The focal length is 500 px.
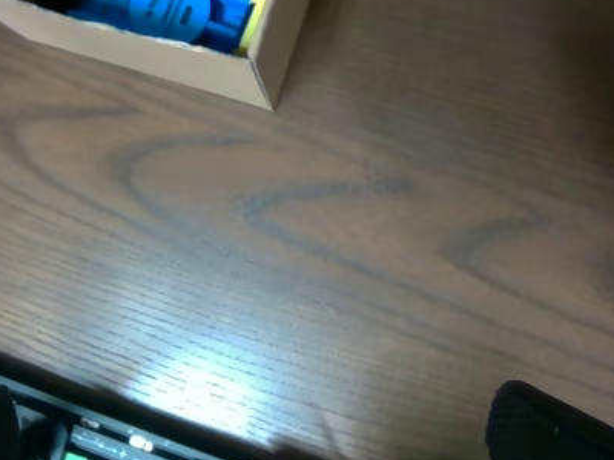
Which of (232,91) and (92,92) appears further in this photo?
(92,92)

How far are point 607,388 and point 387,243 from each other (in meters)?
0.163

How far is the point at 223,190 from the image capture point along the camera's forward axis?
0.339 m

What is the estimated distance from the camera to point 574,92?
0.335 meters

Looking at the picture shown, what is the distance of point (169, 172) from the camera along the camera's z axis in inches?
13.40

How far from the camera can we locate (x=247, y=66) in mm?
253

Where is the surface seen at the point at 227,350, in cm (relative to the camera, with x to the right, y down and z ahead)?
(-5.5, 8.3, 33.8)

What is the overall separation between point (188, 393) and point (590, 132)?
0.313 metres

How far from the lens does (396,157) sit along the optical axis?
0.337 m

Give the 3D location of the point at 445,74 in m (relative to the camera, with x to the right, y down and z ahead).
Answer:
(0.089, -0.101, 0.337)

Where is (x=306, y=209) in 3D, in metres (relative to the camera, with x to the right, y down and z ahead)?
(-0.002, -0.014, 0.338)

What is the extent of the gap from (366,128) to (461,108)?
0.202 ft

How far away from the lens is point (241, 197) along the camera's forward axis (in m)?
0.339

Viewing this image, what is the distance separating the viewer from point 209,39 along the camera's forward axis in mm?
315

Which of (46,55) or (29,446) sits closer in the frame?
(29,446)

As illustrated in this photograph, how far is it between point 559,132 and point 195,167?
0.237 meters

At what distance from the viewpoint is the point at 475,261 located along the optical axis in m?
0.335

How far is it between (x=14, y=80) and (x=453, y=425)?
1.279 feet

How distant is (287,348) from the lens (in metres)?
0.337

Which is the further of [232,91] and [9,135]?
[9,135]

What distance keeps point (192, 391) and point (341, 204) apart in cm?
16.5
